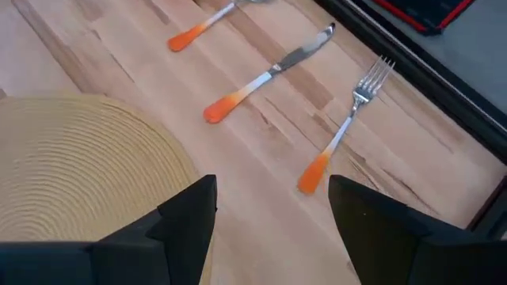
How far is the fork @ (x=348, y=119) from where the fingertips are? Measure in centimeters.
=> 24.8cm.
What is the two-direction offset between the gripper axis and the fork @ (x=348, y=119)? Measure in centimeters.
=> Right 10.9cm / down 3.1cm.
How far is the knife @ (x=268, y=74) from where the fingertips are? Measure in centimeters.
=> 25.3cm.
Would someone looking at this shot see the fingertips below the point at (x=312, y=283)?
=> No.
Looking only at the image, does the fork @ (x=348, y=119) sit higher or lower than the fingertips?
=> Higher.
